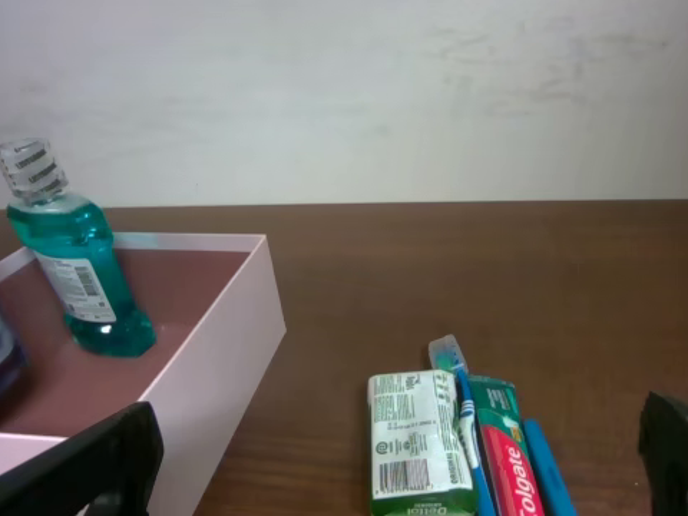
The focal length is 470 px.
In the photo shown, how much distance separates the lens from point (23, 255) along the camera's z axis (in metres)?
0.38

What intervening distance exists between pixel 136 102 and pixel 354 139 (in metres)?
0.29

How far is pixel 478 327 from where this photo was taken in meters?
0.39

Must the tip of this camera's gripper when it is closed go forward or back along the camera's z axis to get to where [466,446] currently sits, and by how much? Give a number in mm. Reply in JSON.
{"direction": "forward", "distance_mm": 166}

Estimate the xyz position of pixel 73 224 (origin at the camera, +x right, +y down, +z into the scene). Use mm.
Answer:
(-183, -23, 332)

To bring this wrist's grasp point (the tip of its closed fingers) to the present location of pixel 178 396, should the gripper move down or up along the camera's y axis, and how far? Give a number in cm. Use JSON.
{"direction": "down", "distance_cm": 3.7}

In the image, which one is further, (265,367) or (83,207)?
(265,367)

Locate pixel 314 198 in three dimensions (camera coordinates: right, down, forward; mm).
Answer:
(-39, -83, 654)

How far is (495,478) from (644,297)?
25.3 cm

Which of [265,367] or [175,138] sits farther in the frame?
[175,138]

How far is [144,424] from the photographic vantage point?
93 millimetres

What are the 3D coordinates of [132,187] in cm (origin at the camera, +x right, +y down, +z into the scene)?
(-30.4, -10.3, 70.0)

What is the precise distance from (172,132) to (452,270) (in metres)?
0.42

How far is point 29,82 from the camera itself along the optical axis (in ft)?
2.12

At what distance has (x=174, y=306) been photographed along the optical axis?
0.41 m

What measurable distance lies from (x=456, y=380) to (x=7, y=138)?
0.72 m

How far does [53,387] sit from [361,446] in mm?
382

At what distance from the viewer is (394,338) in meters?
0.38

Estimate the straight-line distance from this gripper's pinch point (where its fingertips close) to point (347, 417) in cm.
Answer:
23.3

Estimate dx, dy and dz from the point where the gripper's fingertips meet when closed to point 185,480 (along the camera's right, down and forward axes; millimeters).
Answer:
(-92, 86, 163)

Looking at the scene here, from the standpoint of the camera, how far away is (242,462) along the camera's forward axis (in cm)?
29.6

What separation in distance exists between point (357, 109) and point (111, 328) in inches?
14.60

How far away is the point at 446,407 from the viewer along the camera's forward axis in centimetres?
27.3

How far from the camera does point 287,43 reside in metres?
0.56

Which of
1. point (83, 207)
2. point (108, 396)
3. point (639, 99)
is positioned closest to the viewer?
point (83, 207)

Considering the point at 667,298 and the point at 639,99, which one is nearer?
the point at 667,298

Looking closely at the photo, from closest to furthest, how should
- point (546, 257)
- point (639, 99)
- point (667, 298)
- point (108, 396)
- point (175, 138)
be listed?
point (108, 396), point (667, 298), point (546, 257), point (639, 99), point (175, 138)
